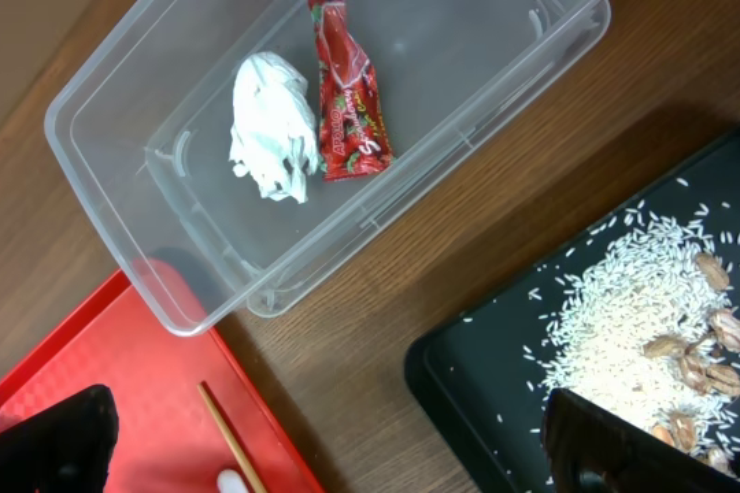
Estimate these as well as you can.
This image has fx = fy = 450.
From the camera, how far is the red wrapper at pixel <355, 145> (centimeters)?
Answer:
Roughly 31.1 cm
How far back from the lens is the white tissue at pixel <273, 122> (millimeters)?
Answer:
Roughly 319 mm
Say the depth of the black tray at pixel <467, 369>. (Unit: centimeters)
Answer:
Roughly 30.5 cm
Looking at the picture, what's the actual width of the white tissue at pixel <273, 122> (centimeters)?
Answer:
Roughly 6.1 cm
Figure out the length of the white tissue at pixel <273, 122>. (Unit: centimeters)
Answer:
Roughly 10.1 cm
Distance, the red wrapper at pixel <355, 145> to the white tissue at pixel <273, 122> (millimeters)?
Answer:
Roughly 62 mm
